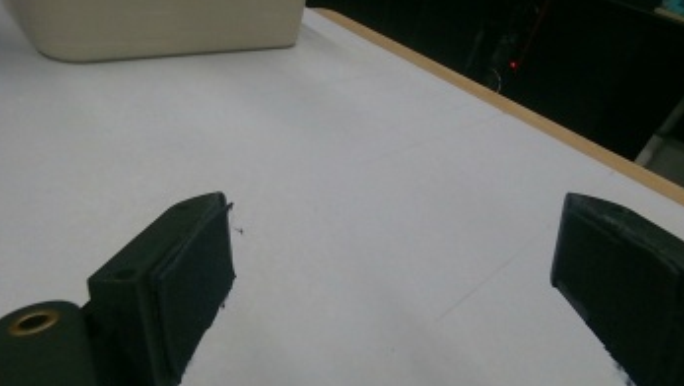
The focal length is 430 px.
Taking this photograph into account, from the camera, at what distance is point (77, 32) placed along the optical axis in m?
0.342

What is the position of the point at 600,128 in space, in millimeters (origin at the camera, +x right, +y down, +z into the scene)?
(915, -227, 1482)

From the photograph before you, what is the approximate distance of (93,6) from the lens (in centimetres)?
33.7

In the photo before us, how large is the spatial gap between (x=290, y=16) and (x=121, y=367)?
1.433 ft

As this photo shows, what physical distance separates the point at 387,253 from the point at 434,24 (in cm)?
141.2

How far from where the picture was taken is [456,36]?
5.006ft

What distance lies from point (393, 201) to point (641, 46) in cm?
146.3

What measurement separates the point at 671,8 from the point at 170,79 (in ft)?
3.907

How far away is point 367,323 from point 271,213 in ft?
0.289

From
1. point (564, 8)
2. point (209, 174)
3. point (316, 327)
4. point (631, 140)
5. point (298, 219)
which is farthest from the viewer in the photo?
point (564, 8)

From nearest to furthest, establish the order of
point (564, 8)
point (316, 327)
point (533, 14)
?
point (316, 327) < point (564, 8) < point (533, 14)

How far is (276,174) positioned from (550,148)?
26.8cm

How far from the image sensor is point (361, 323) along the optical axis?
19.8 cm

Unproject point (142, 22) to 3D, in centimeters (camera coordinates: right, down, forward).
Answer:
(-16.5, -14.1, 36.3)

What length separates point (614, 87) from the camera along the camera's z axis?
1418mm

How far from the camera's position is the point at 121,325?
0.216 feet

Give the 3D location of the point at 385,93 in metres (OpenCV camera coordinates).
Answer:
(0.043, -0.098, 0.426)

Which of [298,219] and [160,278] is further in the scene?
[298,219]

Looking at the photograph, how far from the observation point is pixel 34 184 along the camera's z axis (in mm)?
233

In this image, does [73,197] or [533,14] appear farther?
[533,14]

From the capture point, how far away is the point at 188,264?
0.254 feet

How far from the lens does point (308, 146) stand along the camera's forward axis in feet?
1.040
